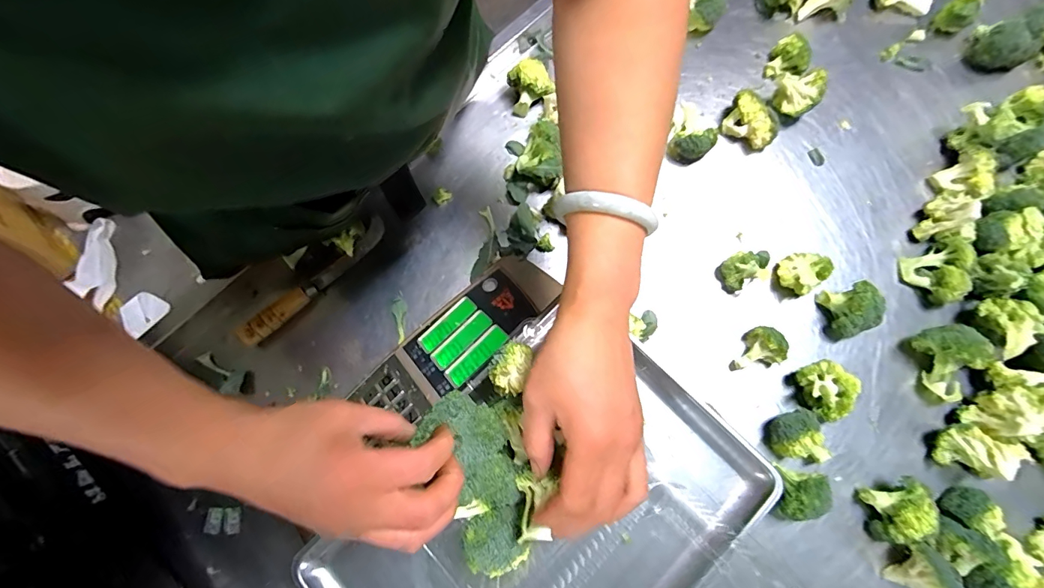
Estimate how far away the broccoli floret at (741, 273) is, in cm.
51.1
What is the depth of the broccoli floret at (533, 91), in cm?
56.3
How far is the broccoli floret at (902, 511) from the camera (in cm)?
44.4
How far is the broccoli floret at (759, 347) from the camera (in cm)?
49.2
